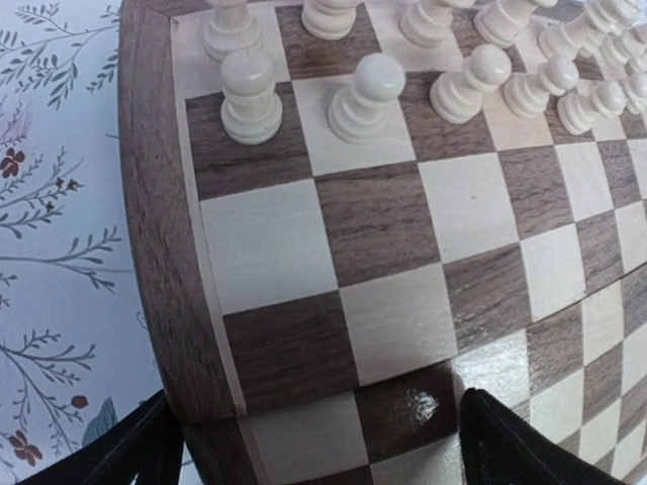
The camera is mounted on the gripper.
vertical aim offset for the small pawn @ (253,108), gripper frame - up: 81mm
vertical aim offset for the board @ (334,285), gripper frame - up: 37mm
required lateral move for the small pawn @ (253,108) - left
approach-axis distance from the jaw tips to the board @ (334,285) - 14mm
